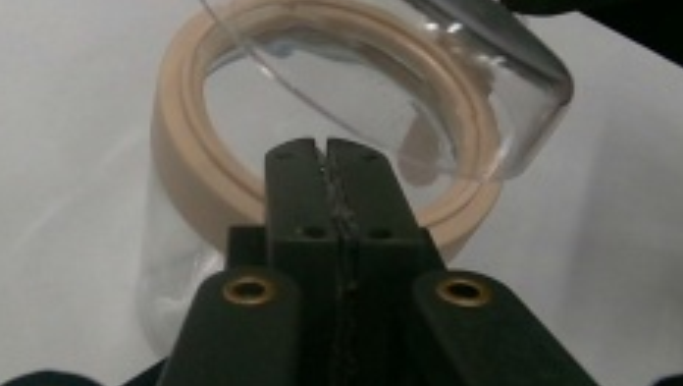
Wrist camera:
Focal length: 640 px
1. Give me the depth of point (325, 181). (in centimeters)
approx. 10.4 centimetres
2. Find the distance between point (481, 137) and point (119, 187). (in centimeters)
approx. 13.3 centimetres
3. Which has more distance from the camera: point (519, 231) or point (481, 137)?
point (519, 231)
